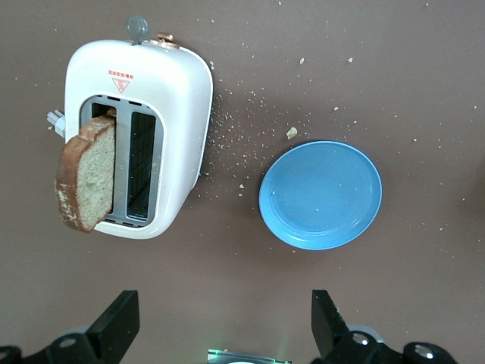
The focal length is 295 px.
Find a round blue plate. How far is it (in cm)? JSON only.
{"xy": [320, 195], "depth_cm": 49.6}
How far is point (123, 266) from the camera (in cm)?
58.7
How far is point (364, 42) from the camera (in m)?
0.404
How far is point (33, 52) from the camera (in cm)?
42.8
